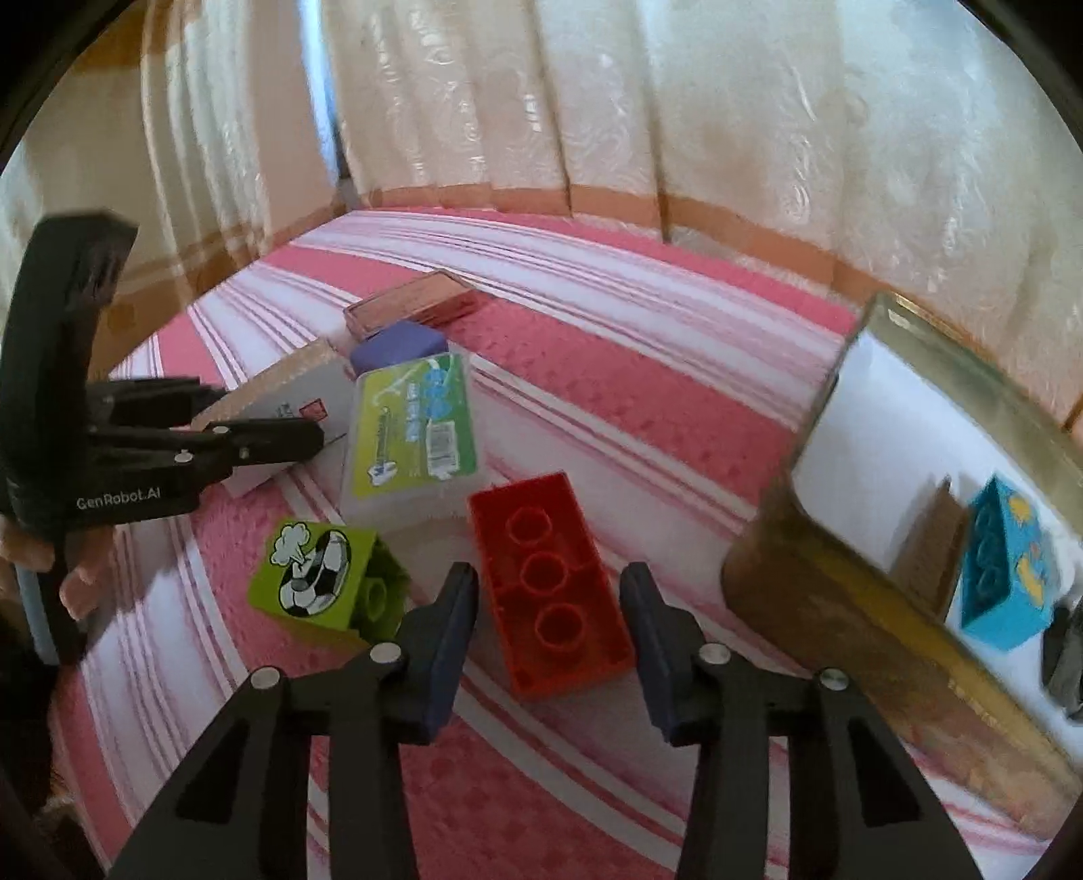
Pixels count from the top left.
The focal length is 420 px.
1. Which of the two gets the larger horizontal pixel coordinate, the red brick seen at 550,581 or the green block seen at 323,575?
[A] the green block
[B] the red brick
B
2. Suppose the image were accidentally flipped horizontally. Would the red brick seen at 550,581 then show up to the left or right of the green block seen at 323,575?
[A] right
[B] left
B
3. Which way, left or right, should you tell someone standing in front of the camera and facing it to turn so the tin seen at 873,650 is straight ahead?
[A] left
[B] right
A
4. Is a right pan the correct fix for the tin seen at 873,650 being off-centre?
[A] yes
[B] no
A
